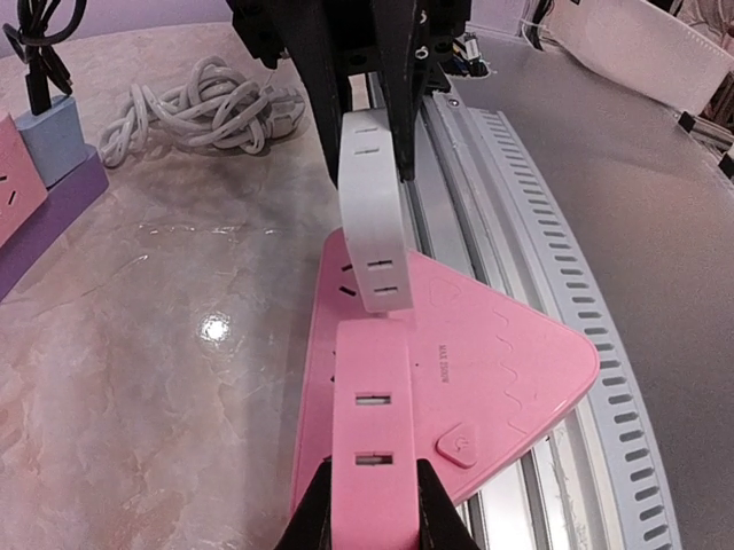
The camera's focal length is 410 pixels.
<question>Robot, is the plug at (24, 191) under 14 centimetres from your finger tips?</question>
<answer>No.</answer>
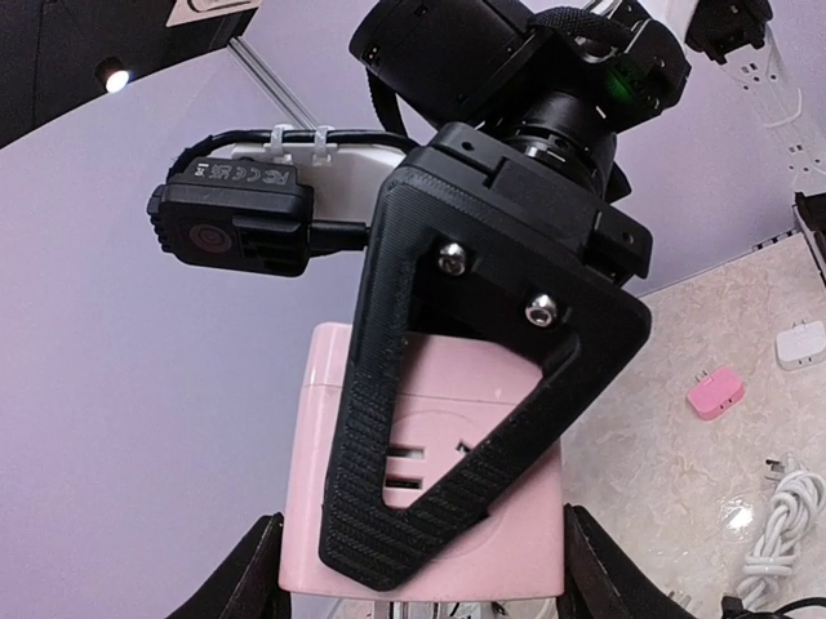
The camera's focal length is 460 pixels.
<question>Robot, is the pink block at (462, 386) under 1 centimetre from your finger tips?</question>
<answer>No.</answer>
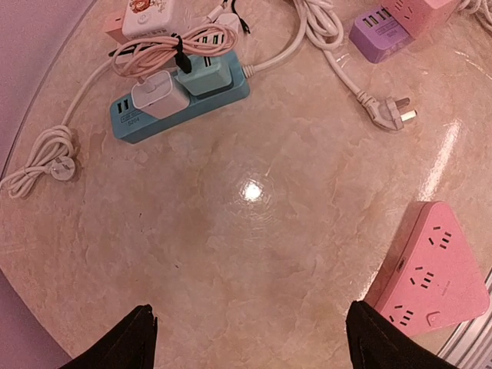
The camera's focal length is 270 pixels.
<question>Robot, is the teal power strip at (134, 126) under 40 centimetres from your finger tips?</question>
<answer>Yes.</answer>
